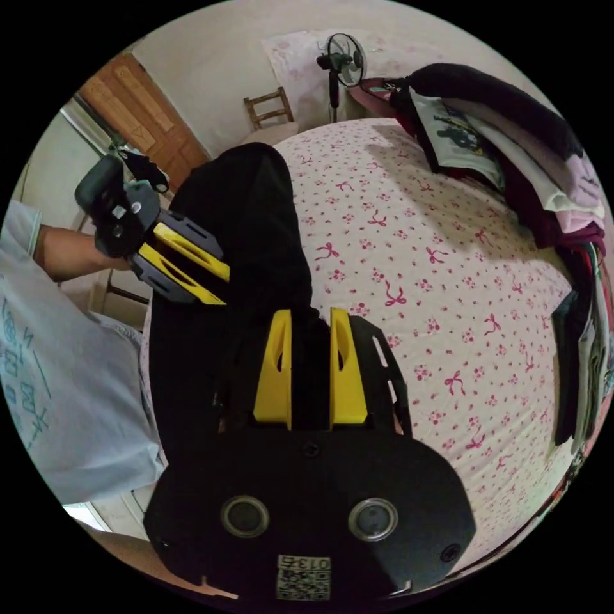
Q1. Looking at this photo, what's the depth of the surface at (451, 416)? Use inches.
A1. It's 5.9in away.

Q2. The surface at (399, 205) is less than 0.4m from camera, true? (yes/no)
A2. yes

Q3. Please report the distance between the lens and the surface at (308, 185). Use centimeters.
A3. Maybe 28.5cm.

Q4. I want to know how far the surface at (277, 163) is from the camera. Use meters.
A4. Depth: 0.254m.

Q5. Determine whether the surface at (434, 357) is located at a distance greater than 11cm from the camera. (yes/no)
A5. yes

